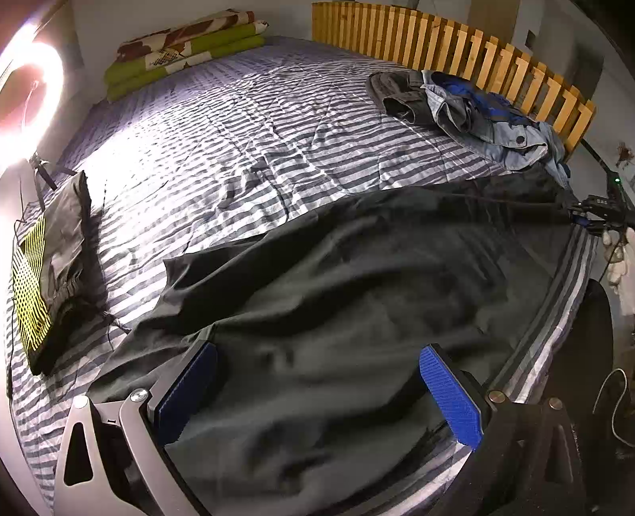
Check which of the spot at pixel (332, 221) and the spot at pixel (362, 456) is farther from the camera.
spot at pixel (332, 221)

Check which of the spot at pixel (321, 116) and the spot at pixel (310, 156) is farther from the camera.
spot at pixel (321, 116)

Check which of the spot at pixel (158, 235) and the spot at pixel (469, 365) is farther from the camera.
spot at pixel (158, 235)

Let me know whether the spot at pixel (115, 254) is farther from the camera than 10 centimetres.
Yes

